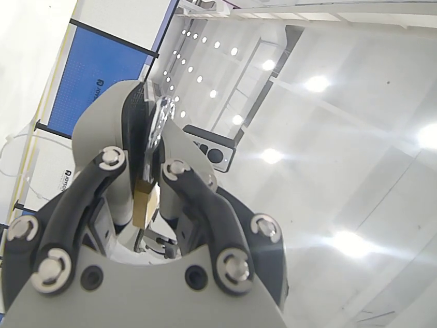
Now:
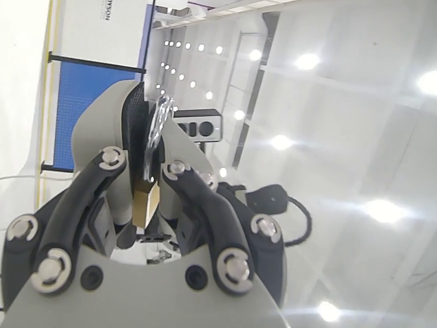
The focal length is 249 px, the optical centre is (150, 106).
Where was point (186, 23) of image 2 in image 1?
[208, 17]
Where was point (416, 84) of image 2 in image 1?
[417, 132]
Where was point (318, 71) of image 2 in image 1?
[325, 96]
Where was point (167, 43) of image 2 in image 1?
[184, 32]
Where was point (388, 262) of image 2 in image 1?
[342, 293]
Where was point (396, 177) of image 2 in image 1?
[372, 216]
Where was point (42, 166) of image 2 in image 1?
[36, 124]
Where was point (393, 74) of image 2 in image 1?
[397, 117]
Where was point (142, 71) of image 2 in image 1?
[155, 55]
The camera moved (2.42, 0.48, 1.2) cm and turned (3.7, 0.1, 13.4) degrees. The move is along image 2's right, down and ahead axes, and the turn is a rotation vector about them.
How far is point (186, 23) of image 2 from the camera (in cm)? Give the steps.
Same point in image 1: (208, 17)
Lens distortion: small
Without the rotation = (208, 17) rotated by (-3.7, -0.1, -13.4) degrees = (186, 24)
Parallax in y = 24 − 23 = 1 px, too small to triangulate
Depth by eye ≈ 1223.5 cm
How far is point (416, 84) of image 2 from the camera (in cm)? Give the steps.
Same point in image 1: (417, 132)
Lens distortion: too large to triangulate
Depth by eye ≈ 486.0 cm
